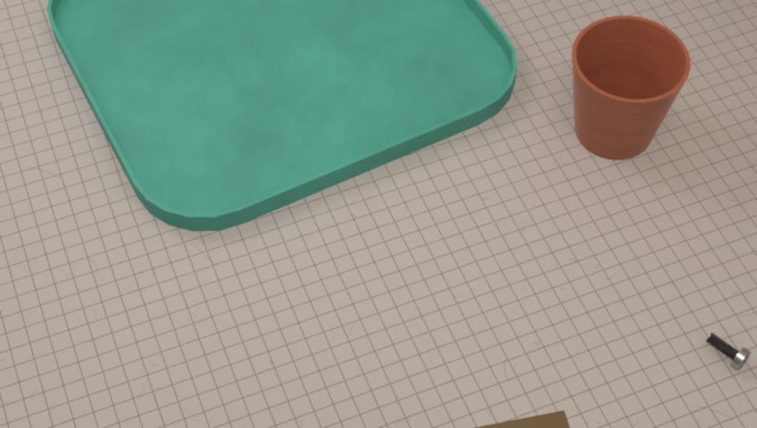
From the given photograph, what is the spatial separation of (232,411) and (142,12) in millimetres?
359

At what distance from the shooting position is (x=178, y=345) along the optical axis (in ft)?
2.63

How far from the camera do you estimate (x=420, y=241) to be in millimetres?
851

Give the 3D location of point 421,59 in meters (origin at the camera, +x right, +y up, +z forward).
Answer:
(0.033, 0.119, 0.946)

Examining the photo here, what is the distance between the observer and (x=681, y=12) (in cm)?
98.1

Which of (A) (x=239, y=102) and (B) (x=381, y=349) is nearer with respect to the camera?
(B) (x=381, y=349)

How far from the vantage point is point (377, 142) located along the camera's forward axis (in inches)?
35.38

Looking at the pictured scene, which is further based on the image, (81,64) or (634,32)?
(81,64)

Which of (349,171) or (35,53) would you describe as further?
(35,53)

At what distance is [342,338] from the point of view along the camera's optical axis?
0.81 metres

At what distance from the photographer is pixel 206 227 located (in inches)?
33.57

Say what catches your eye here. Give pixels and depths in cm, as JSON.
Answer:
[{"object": "bolt", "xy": [729, 351], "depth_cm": 79.0}]

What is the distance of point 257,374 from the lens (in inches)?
31.14

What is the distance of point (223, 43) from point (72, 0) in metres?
0.13

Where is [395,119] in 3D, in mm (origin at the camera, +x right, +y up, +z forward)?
(12, 70, 911)

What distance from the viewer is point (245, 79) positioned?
0.93 metres

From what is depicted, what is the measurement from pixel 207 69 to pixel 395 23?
5.98 inches

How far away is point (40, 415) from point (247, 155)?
23.7 centimetres
